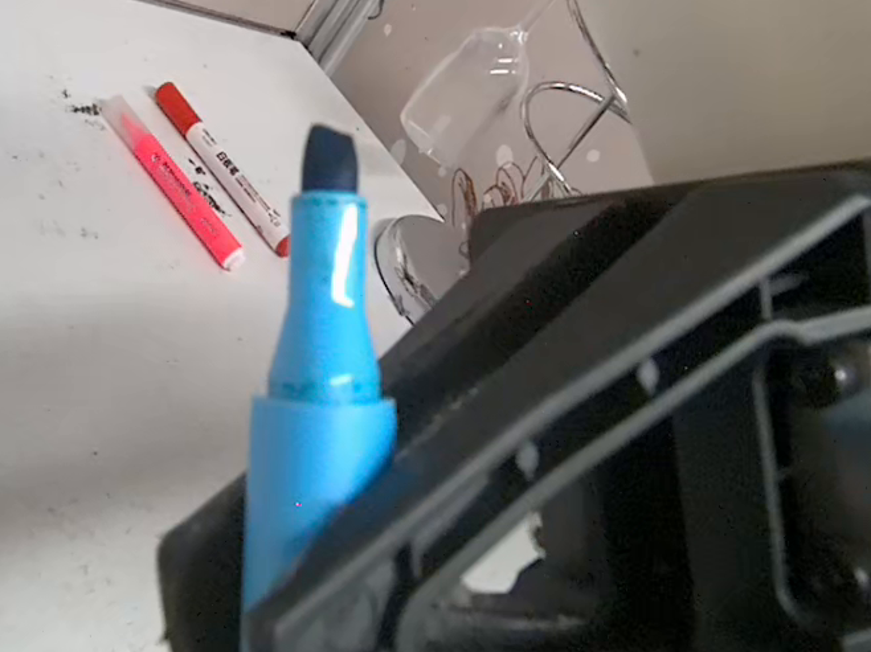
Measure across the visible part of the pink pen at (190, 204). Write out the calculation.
True size ≈ 13.2 cm
Opposite edges: (108, 99), (236, 263)
Apparent size = √((236 − 108)² + (263 − 99)²) = 208 px
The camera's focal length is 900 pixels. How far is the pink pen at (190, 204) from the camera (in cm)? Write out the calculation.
Depth = focal length × true size / apparent size = 900 × 13.2 / 208 = 57.1 cm
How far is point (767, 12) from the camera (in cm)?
11.8
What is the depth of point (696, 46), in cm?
12.7
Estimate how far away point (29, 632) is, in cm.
30.7
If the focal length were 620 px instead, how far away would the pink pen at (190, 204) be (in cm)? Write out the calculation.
Depth = focal length × true size / apparent size = 620 × 13.2 / 208 = 39.3 cm
